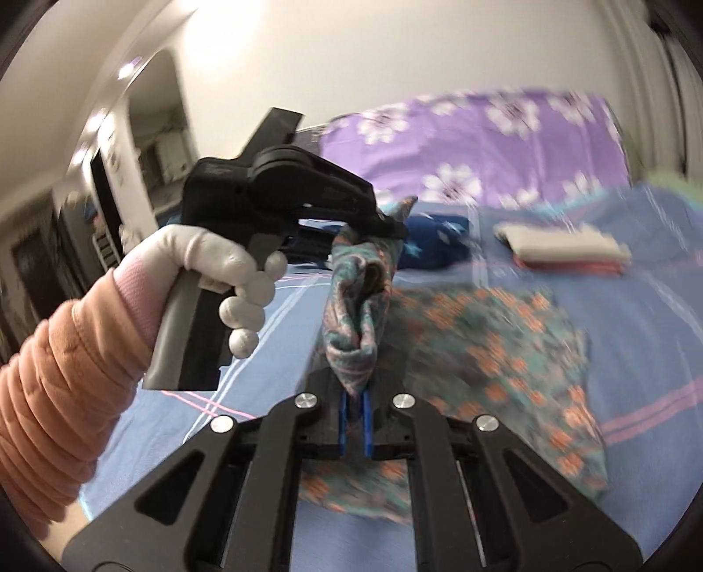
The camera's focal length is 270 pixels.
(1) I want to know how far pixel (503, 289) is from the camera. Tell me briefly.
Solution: Looks like 332mm.
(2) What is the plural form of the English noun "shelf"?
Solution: Shelves
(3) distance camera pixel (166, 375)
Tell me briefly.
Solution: Around 104mm.
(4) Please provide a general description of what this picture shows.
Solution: A black gripper at the bottom of the view and a second black device held by a gloved hand are handling a floral cloth above a bed with a blue cover.
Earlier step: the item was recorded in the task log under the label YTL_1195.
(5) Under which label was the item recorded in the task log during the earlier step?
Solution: The item was recorded under the label YTL_1195.
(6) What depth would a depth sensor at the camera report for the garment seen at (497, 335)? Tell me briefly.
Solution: Roughly 267mm from the viewpoint.
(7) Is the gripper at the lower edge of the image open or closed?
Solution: Closed, pinching some material
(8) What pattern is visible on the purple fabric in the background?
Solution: The purple fabric bears a pattern of white flowers.
